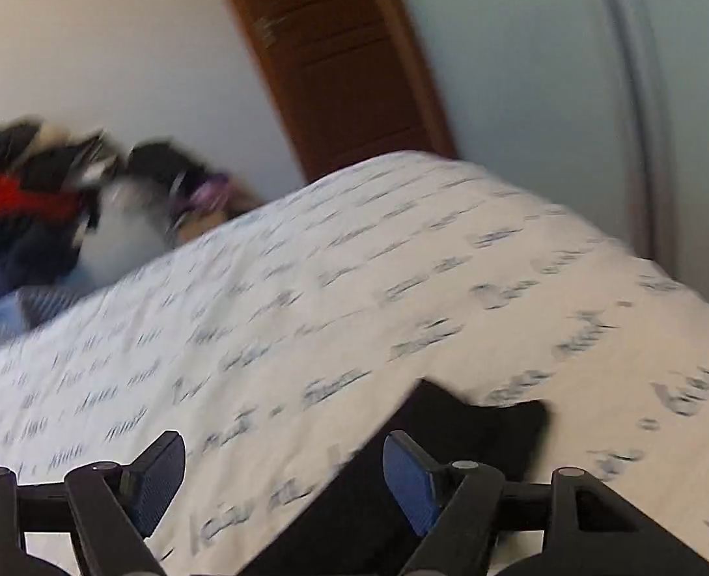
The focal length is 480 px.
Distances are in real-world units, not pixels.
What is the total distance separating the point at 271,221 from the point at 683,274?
60.8 cm

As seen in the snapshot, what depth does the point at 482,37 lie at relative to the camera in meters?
0.908

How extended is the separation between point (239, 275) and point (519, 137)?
2.505 feet

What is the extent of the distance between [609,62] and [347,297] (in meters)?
0.551

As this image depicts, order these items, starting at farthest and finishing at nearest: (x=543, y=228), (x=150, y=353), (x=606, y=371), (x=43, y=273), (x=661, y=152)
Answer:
1. (x=43, y=273)
2. (x=661, y=152)
3. (x=150, y=353)
4. (x=543, y=228)
5. (x=606, y=371)

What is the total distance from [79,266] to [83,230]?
0.196 meters

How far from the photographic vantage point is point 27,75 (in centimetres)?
177.7

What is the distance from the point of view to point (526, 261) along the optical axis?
30.5 cm

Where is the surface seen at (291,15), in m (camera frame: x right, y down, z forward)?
(-0.252, -1.289, 2.026)

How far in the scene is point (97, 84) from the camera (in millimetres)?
1918

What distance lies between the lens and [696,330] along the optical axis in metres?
0.198

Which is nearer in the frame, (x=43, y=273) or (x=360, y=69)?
(x=43, y=273)

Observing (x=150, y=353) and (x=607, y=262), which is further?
(x=150, y=353)

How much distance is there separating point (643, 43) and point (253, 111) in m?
1.964

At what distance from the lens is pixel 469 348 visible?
0.262 meters

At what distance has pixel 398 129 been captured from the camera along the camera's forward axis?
7.664ft

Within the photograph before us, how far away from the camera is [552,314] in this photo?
256 mm

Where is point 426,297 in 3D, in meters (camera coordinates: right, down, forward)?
(0.047, 0.006, 0.319)

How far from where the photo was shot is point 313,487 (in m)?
0.218

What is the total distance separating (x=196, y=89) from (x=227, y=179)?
1.607 ft

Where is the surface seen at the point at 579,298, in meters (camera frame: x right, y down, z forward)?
(0.128, 0.004, 0.255)

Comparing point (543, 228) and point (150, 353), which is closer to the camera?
point (543, 228)

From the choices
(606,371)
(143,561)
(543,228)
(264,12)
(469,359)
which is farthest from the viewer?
(264,12)
